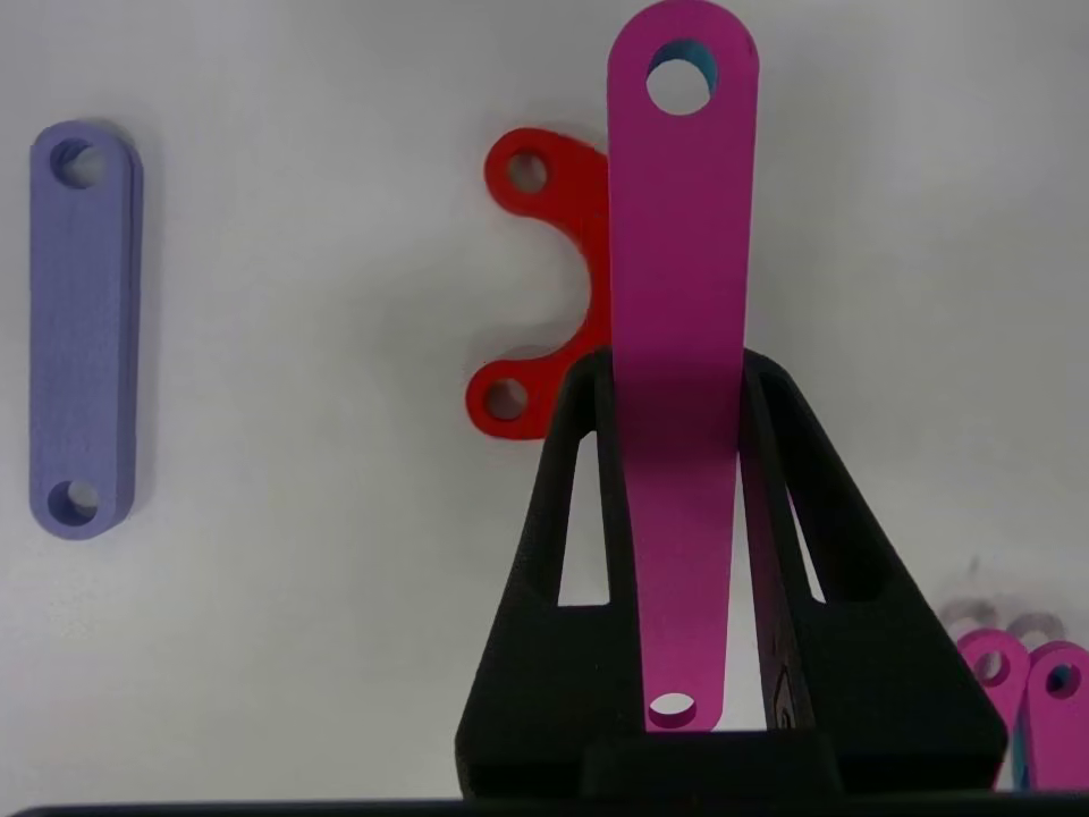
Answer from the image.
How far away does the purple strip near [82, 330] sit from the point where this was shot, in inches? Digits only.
6

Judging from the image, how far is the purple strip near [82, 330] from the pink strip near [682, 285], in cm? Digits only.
13

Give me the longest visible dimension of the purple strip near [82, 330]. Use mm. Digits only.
89

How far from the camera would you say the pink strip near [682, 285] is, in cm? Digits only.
11

